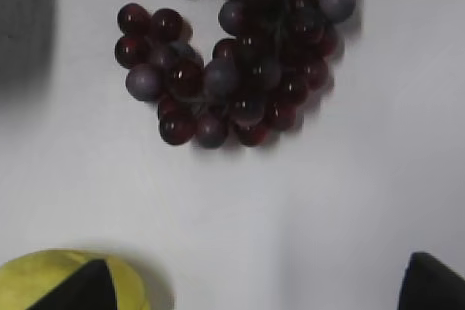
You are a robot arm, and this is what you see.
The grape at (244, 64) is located 0.156 meters from the end effector's fingertips.
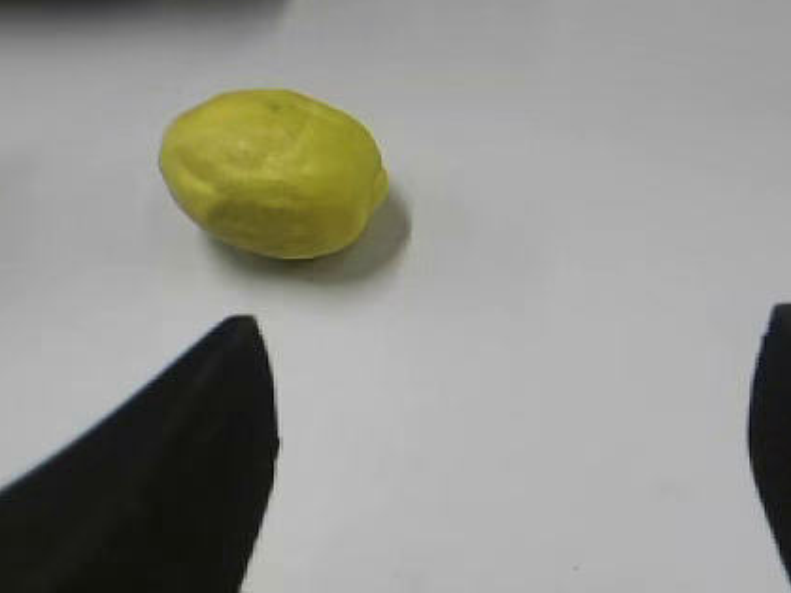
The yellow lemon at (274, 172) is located 0.246 meters from the end effector's fingertips.
